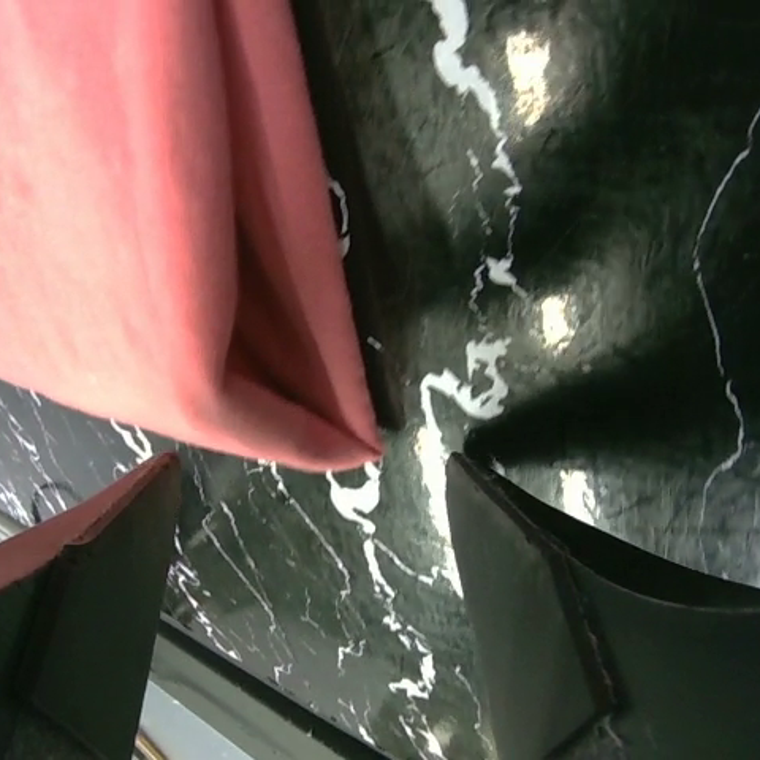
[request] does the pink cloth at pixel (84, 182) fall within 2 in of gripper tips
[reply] Nope.
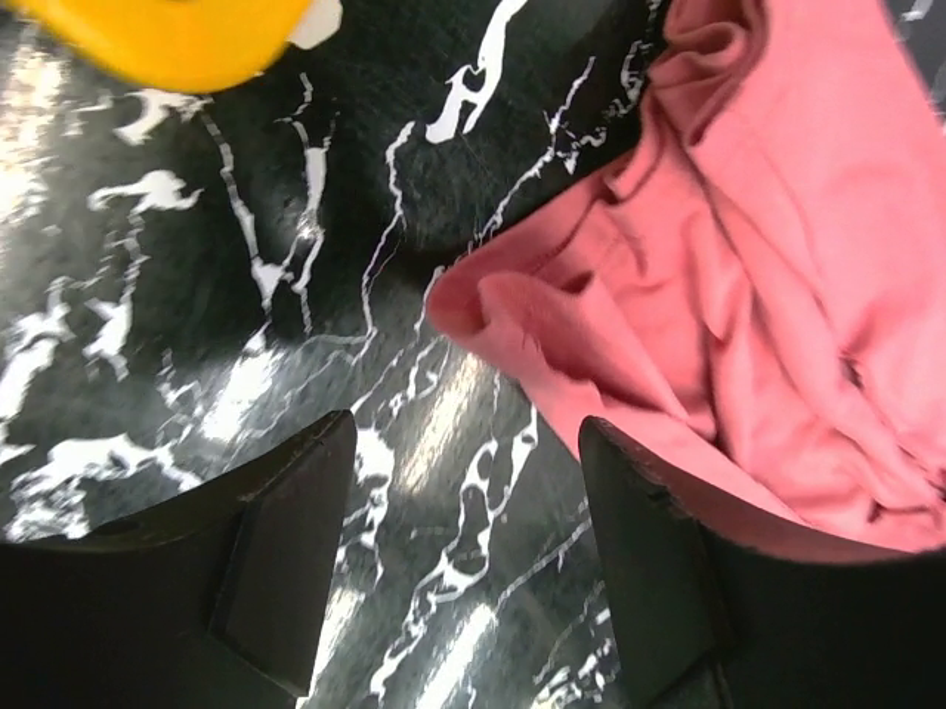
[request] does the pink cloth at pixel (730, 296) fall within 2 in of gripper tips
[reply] Nope.
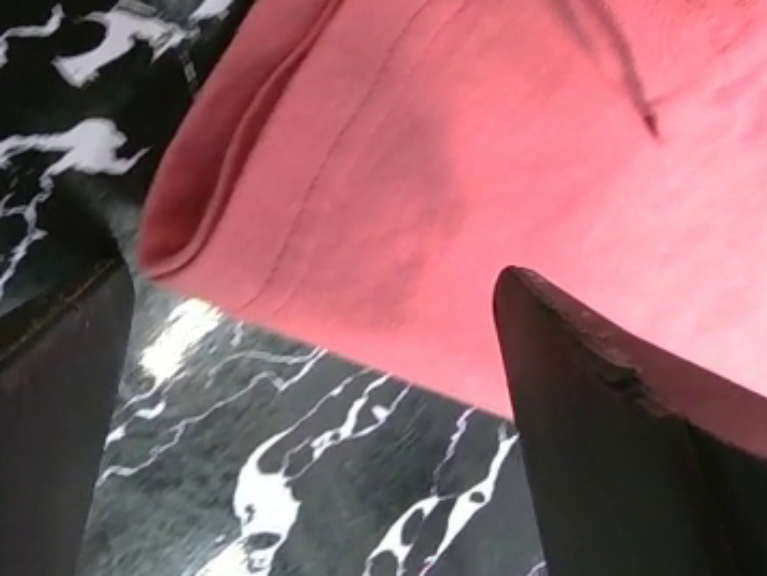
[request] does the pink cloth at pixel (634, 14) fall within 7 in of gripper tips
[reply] Yep.
